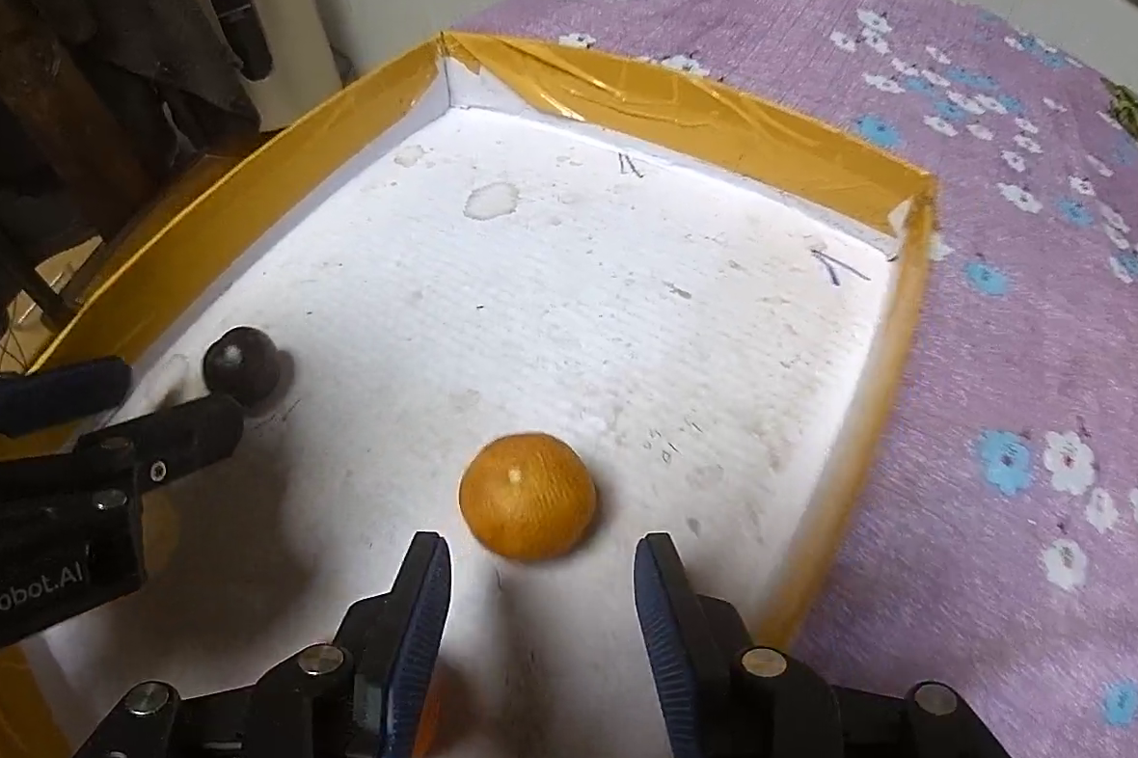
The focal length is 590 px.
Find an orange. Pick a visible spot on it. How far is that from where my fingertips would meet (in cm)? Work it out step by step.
Where the fingertips would meet: at (541, 559), depth ≈ 12.9 cm
Orange: at (529, 496), depth ≈ 13.1 cm
Forward = object depth − fingertip depth = 13.1 − 12.9 = 0.2 cm
Right of the fingertips ≈ -0.3 cm
Down from the fingertips ≈ -1.4 cm
Total distance = √(forward² + right² + down²) = √(0.2² + (-0.3)² + (-1.4)²) = 1.4 cm
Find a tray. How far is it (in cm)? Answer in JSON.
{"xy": [696, 91], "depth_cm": 19.9}
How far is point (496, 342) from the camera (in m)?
0.187
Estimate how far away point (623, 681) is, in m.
0.129
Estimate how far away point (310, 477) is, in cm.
16.7
